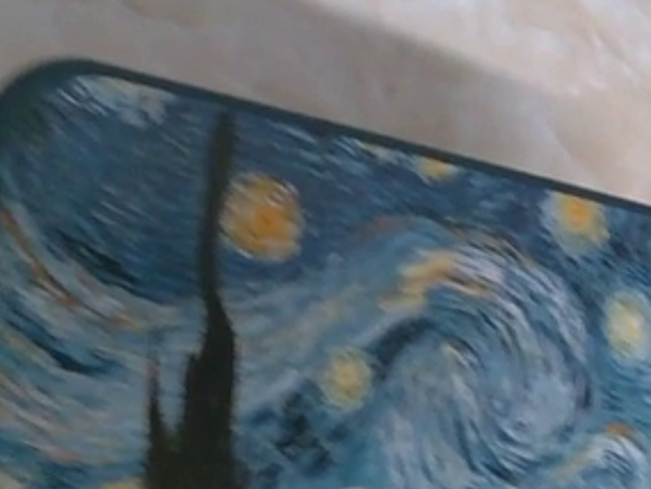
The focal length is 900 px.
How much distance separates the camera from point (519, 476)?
0.510 ft

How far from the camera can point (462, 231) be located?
6.04 inches

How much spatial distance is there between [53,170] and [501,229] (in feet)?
0.260

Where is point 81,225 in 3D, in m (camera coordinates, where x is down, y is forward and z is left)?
(-0.002, 0.115, 0.031)

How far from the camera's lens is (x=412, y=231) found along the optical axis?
0.482 feet

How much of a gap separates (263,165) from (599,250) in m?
0.075

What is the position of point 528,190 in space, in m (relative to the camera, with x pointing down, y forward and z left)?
(-0.009, 0.164, -0.036)

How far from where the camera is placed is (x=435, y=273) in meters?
0.149

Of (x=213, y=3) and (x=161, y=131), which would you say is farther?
(x=213, y=3)

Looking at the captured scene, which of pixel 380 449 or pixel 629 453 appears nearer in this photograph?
pixel 380 449

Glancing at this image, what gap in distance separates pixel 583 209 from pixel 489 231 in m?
0.026

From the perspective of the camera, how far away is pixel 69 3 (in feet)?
0.650

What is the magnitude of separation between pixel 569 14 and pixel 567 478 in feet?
0.584

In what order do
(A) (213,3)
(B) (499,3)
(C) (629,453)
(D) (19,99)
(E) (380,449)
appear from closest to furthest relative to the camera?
(D) (19,99) < (E) (380,449) < (C) (629,453) < (A) (213,3) < (B) (499,3)

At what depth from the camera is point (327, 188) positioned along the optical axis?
13.8 cm

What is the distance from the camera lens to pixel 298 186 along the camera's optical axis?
0.135 m

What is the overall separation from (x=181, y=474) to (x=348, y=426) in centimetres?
2.8

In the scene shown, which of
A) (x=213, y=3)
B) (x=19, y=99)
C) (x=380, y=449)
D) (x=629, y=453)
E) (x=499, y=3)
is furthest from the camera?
(x=499, y=3)

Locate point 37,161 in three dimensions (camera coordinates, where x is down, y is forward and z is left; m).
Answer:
(-0.010, 0.113, 0.036)

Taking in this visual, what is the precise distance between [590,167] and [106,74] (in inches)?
8.14

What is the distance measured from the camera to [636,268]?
17.9cm

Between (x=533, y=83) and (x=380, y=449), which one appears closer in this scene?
(x=380, y=449)

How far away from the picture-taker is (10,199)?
11.0 cm
